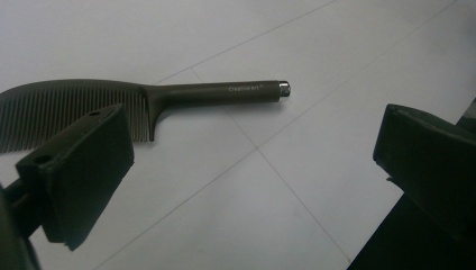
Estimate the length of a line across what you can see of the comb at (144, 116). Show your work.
True size: about 4.3 cm
Opposite edges: (142, 84), (147, 140)
Apparent size = sqrt((147 - 142)^2 + (140 - 84)^2) = 56 px
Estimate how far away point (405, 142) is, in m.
0.073
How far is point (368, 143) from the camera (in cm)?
22.3
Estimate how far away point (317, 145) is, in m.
0.209
